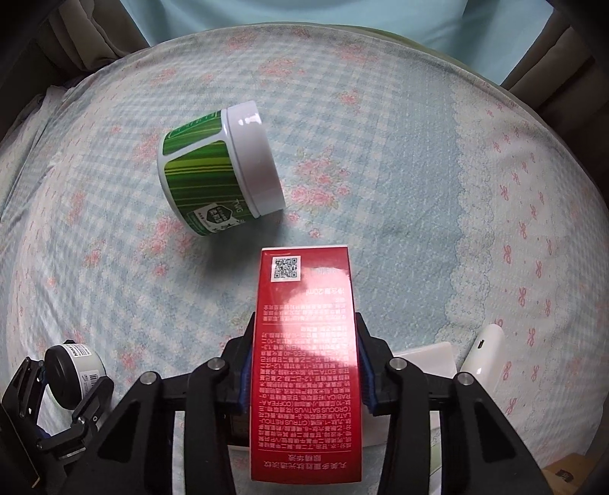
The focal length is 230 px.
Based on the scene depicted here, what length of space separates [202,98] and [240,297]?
20.8 cm

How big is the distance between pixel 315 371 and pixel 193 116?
0.234 m

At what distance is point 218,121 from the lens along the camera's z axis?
9.3 cm

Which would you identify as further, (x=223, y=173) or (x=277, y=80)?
(x=277, y=80)

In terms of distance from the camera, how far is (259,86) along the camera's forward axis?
18.1 centimetres

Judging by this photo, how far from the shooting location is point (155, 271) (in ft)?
0.469

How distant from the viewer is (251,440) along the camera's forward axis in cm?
6.5

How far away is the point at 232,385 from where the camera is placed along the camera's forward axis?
68mm

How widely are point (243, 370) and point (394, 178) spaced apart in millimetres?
153

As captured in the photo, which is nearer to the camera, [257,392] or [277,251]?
[257,392]

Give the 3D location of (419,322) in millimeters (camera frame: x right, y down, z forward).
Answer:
(72, 39, 131)

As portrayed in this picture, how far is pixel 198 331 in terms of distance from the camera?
13.4 cm

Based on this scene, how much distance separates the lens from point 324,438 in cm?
6.5

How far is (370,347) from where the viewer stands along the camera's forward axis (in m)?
0.084

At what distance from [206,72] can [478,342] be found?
37.5 cm

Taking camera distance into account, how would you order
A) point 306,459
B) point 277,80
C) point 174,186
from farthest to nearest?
point 277,80, point 174,186, point 306,459

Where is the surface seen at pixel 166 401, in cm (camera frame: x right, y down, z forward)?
(-4.9, 4.9, 6.0)

